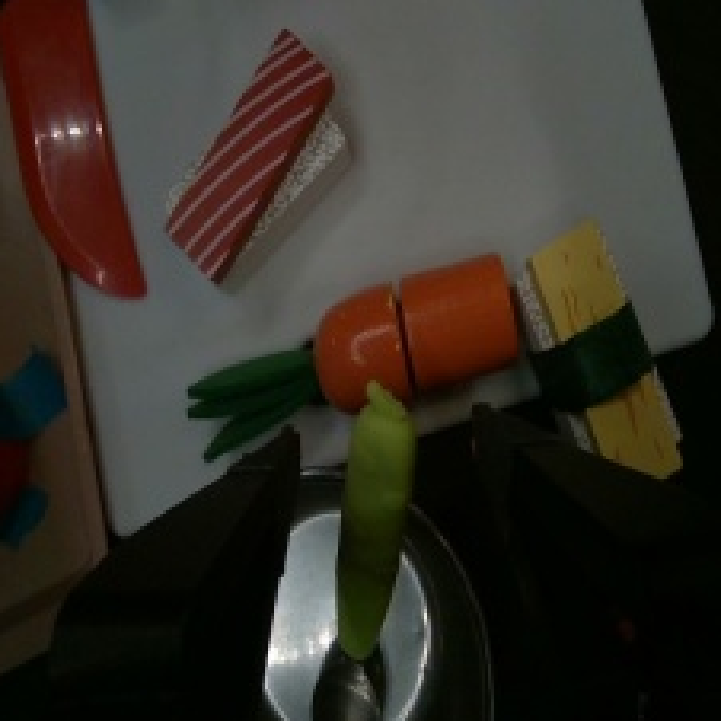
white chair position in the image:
White chair not visible
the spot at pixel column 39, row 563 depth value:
0.235 metres
